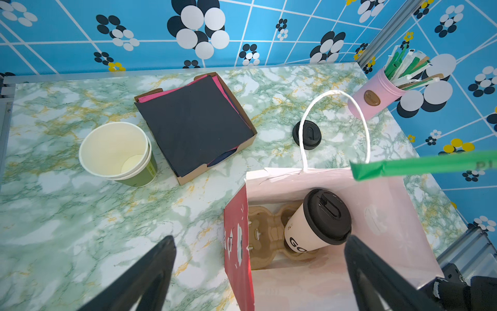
Which of the black lid near column 327, row 213 or the white paper cup near column 114, row 150 would a right-to-left scan of the image pass over second? -> the white paper cup
Moving leftward in the image from the black lid near column 327, row 213, is the gripper heading toward or away from the white paper cup near column 114, row 150? -> toward
Does a band rising from the image's bottom edge touch the white paper cup near column 114, row 150 before it touches the black lid near column 327, row 213? -> no
